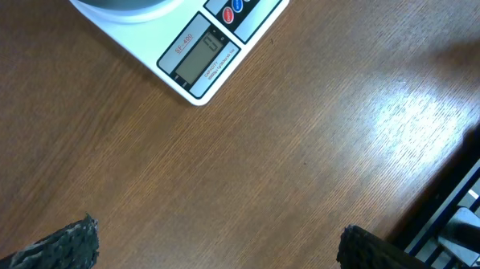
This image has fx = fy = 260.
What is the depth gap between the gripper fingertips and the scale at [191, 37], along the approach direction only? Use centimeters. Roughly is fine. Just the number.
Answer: 21
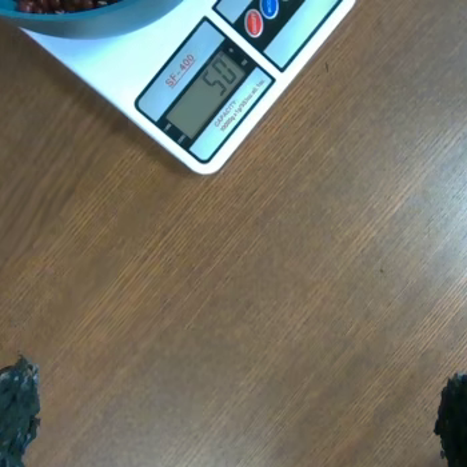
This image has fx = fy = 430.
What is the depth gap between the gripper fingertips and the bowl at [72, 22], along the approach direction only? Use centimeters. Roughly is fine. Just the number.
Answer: 14
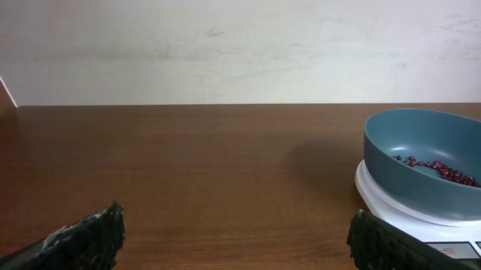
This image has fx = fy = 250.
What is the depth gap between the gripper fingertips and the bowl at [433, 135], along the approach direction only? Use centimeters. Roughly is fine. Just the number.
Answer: 24
